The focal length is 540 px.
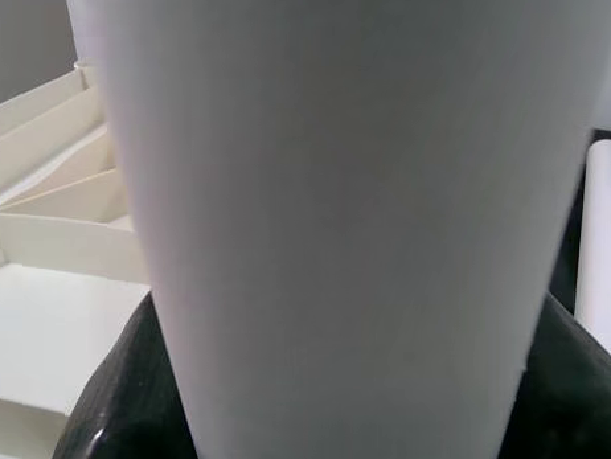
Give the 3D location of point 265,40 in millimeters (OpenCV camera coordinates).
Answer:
(-4, -17, 47)

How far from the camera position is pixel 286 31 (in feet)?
0.153

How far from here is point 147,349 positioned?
0.064 meters

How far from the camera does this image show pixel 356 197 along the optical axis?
5.4 centimetres

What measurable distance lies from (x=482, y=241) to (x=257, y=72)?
0.029 meters

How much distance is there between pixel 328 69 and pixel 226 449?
4.1 centimetres

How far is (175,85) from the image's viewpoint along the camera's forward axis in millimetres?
51

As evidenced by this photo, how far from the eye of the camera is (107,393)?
0.060m

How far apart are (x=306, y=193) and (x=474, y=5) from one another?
0.89 inches

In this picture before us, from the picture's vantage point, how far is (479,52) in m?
0.048

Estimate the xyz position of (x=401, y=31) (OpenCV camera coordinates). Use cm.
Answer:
(0.8, -1.7, 4.6)

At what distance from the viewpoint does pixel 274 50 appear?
0.048 meters

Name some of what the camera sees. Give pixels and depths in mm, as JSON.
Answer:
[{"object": "leg", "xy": [357, 201], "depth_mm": 54}]

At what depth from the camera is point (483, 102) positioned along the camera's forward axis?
0.050 meters

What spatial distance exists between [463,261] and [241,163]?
26 mm
